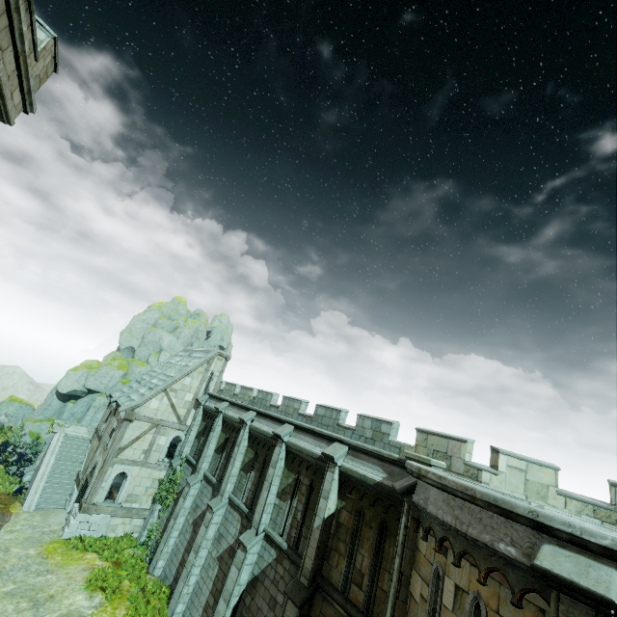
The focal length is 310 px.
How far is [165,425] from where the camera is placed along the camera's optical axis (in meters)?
22.1

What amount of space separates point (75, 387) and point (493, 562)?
38.4 m

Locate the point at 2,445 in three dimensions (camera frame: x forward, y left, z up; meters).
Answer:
(26.78, 26.57, -11.93)

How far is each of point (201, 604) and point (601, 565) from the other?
1638cm

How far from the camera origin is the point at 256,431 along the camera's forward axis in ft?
54.5

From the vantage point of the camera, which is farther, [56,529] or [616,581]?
[56,529]

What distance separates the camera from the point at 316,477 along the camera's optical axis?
12648mm

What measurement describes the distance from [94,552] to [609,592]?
23.2 metres

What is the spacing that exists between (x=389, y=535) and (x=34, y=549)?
19613mm

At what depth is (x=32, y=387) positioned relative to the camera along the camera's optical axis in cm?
7038

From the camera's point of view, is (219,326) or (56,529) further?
(219,326)

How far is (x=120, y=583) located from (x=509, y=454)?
1935 centimetres

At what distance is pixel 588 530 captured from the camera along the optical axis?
14.4 feet

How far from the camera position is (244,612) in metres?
12.1

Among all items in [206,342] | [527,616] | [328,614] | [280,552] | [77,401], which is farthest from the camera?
[206,342]

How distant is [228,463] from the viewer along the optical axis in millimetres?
17828

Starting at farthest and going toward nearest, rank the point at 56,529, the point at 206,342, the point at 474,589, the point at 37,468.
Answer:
the point at 206,342, the point at 37,468, the point at 56,529, the point at 474,589

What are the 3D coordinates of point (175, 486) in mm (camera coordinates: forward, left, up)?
(20750, 8916, -11964)

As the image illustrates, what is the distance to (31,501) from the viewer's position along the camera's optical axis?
2052 cm

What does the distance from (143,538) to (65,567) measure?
474 cm

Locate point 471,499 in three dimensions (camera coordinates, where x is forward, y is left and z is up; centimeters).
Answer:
(583, -309, -362)

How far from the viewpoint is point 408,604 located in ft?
23.0

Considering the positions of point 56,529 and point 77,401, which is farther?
point 77,401
